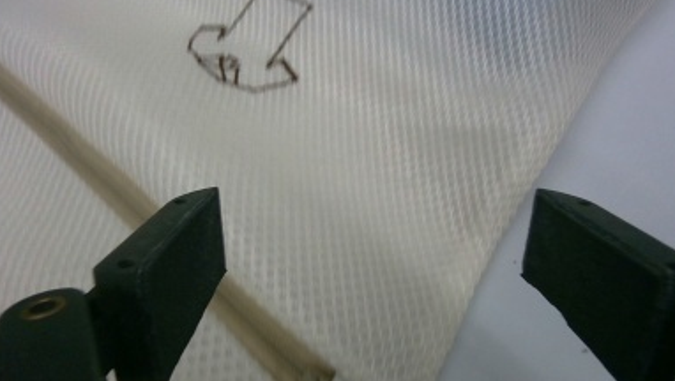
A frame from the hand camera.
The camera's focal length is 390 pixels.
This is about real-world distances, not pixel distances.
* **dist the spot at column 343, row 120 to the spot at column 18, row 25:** 0.178 metres
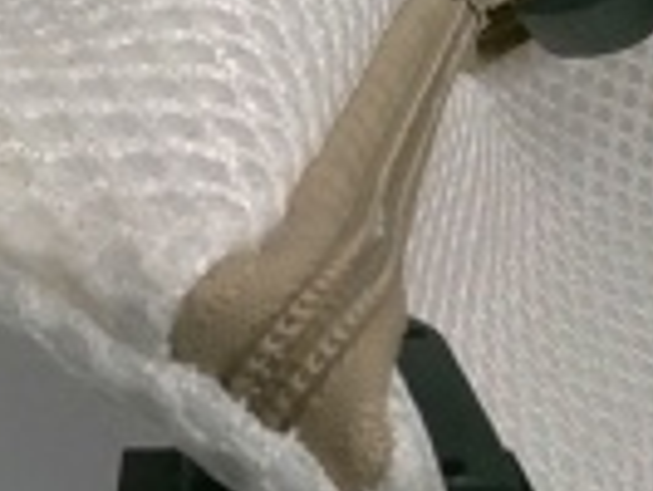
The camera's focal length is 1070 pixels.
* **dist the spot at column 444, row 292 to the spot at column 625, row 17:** 0.044 metres
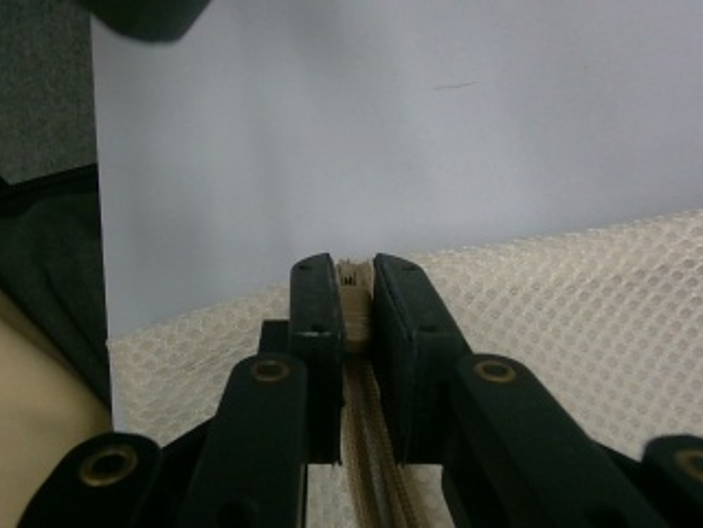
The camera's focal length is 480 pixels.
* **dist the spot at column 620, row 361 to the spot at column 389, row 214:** 0.070 metres
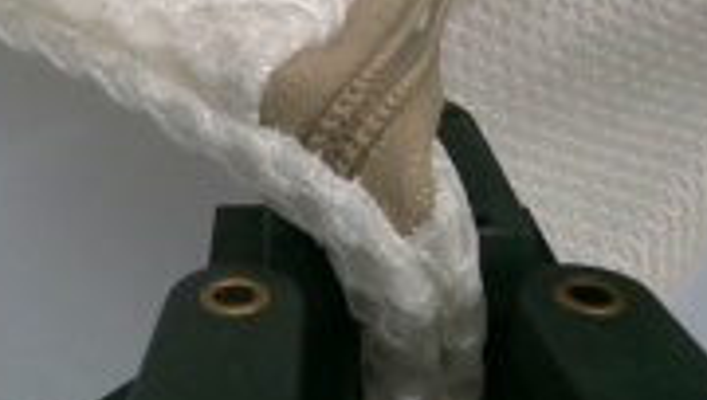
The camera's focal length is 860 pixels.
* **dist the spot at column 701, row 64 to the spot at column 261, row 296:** 0.133 metres
